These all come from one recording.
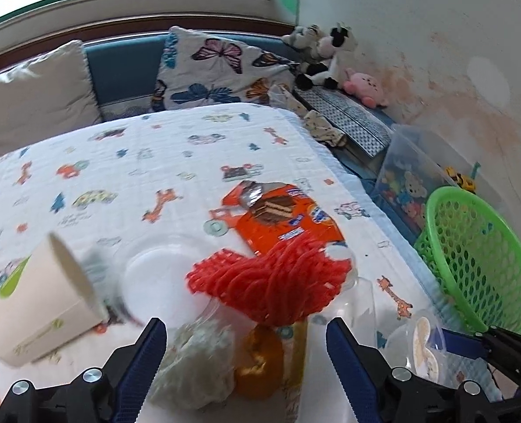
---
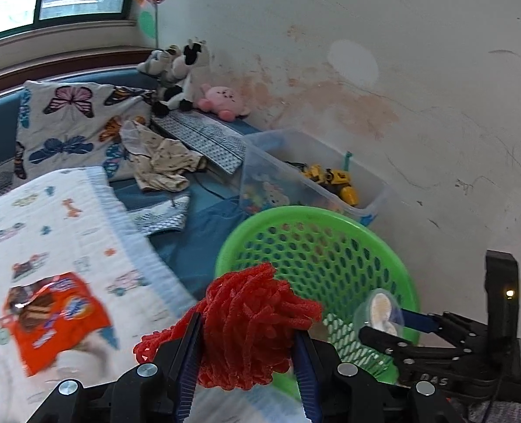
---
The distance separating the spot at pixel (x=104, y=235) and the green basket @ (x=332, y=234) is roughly thirty-three centimetres.
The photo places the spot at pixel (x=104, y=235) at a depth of thirty-one centimetres.
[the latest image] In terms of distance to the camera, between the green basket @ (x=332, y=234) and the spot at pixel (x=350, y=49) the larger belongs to the spot at pixel (x=350, y=49).
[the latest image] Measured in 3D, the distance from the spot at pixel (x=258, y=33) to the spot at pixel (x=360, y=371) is one hundred twenty centimetres.
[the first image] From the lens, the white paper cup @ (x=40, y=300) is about eleven centimetres away.
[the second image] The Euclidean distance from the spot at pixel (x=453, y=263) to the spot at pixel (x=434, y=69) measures sixty-four centimetres.
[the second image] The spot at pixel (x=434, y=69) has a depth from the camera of sixty-two centimetres.
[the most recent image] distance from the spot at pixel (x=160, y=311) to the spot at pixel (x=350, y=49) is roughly ninety-four centimetres
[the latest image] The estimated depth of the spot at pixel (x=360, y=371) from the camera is seven centimetres.
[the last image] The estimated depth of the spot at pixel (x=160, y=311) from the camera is twenty-five centimetres.
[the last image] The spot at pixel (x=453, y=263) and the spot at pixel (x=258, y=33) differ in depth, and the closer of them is the spot at pixel (x=453, y=263).
